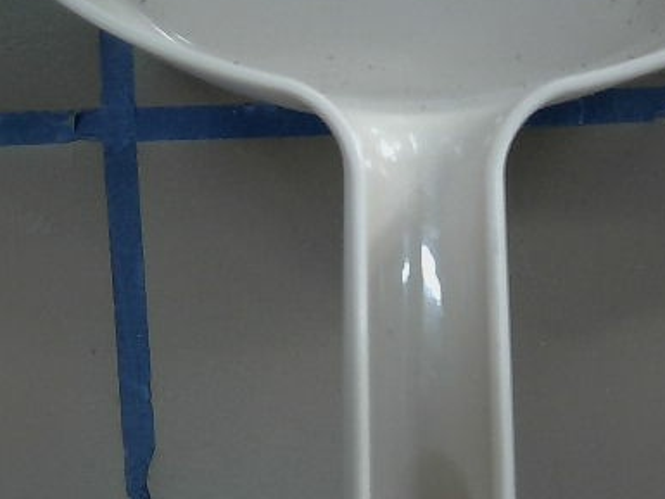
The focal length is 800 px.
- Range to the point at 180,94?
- Roughly 24.4 cm
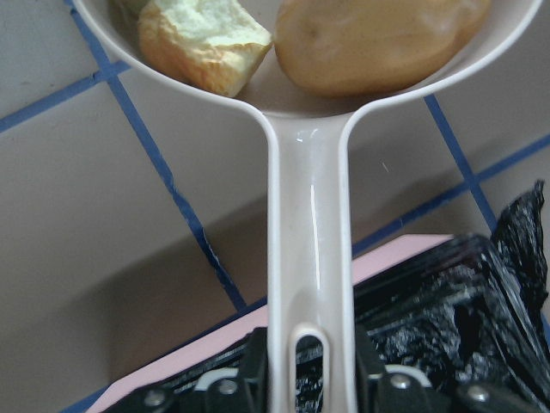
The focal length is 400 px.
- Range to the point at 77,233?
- Roughly 34.6 cm
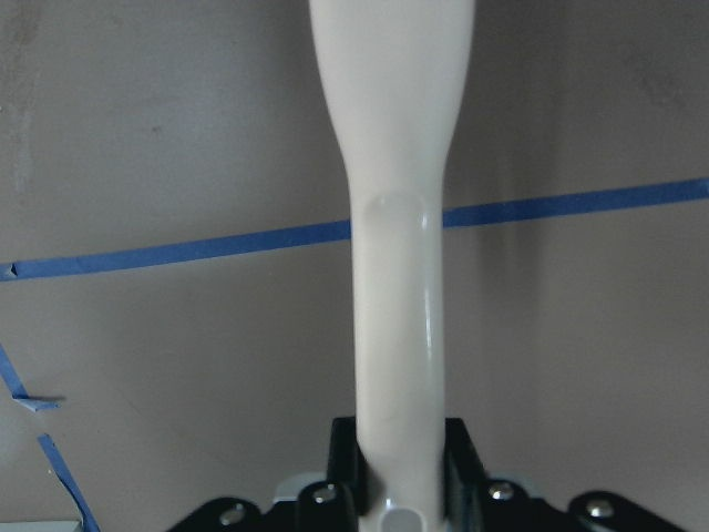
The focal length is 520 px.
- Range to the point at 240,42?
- Roughly 20.4 cm
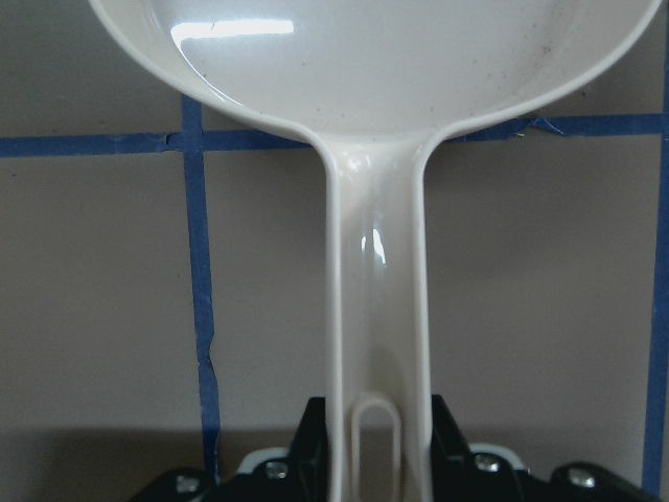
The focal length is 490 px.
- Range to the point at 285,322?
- Roughly 25.7 cm
